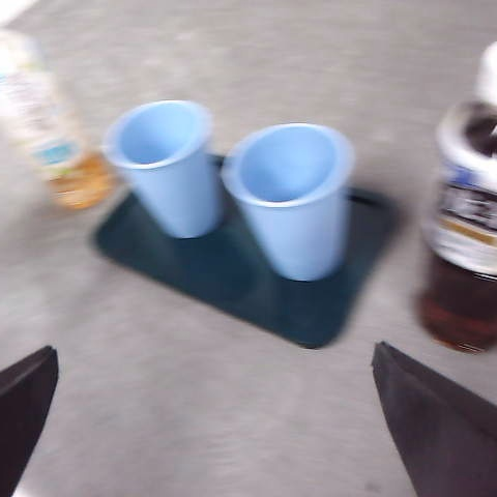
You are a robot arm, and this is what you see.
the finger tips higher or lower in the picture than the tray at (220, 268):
lower
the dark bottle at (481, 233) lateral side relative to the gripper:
right
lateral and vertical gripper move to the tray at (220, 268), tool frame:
right: 4 millimetres / down: 99 millimetres
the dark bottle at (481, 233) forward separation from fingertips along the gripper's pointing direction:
116 millimetres
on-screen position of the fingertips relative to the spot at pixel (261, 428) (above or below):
above
